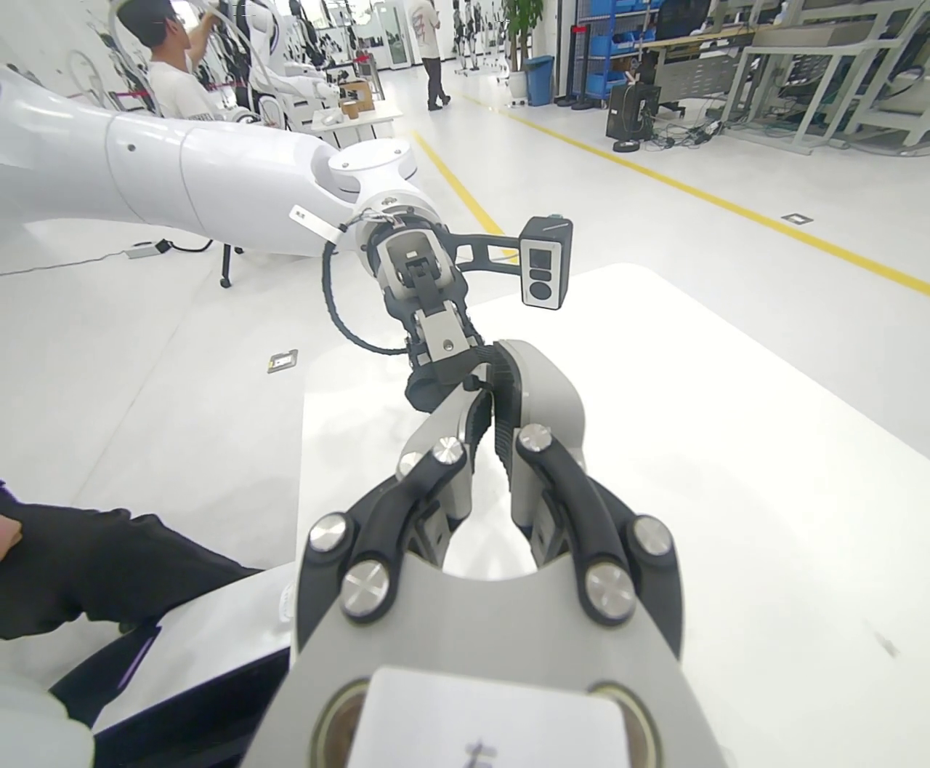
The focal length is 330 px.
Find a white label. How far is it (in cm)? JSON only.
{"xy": [418, 718], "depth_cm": 4.2}
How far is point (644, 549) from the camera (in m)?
0.066
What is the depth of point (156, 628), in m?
0.553
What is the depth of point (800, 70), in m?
2.809
